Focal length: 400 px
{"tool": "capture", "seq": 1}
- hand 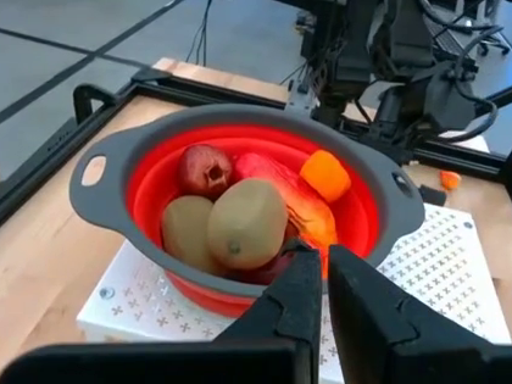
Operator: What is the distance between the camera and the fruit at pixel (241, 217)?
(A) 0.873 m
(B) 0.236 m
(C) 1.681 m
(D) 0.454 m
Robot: (B) 0.236 m
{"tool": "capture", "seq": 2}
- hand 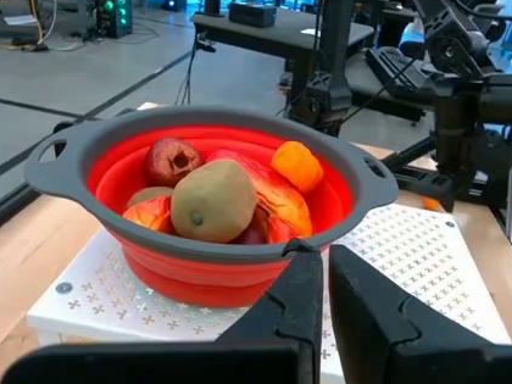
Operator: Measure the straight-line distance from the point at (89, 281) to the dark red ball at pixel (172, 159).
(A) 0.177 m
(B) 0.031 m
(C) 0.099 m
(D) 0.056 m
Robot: (C) 0.099 m
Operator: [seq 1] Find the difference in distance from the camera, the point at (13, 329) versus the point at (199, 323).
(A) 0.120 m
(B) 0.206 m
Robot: (A) 0.120 m
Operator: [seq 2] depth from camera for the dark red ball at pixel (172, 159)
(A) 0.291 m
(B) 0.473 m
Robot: (A) 0.291 m
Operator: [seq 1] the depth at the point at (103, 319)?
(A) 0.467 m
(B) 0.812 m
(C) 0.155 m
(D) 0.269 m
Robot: (D) 0.269 m
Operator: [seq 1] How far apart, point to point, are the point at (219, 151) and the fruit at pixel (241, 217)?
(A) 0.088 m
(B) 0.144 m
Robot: (A) 0.088 m
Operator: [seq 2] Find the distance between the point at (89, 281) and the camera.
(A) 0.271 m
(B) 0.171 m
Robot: (A) 0.271 m
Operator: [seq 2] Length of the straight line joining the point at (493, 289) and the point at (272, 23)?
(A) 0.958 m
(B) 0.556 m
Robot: (A) 0.958 m
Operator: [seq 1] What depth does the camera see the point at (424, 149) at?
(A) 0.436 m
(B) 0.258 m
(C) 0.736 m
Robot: (C) 0.736 m
